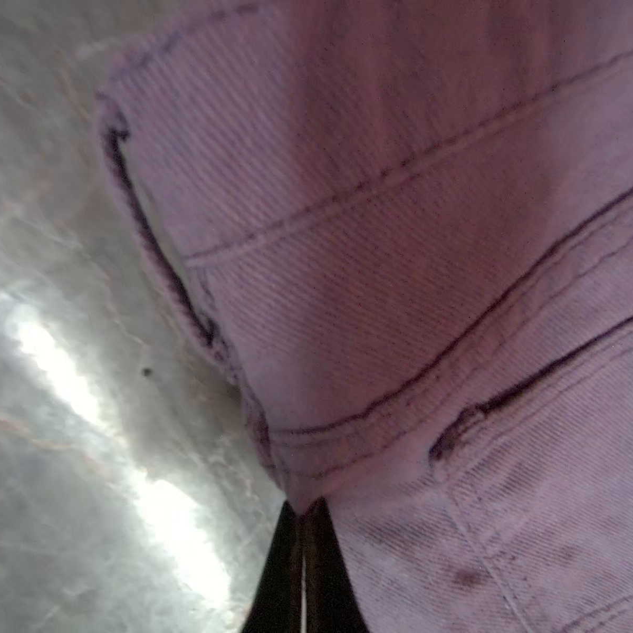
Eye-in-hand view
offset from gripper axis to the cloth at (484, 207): 2.0 in right, 2.7 in up
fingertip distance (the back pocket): 4.2 in
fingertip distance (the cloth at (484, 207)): 3.7 in
